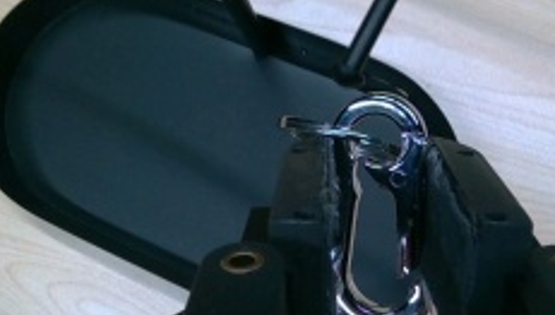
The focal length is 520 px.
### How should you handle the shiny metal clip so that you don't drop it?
Keep a firm, steady grip on both of its sides, as its smooth metal could slip.

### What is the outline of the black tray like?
It's a long oval with rounded ends.

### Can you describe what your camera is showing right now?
Your dark gripper jaws are around a shiny metal clip with a ring on it, above a black tray with rounded ends on a pale wood-grain surface.

### How far is the point at pixel x=378, y=10 to the spot at x=200, y=212?
21.6 centimetres

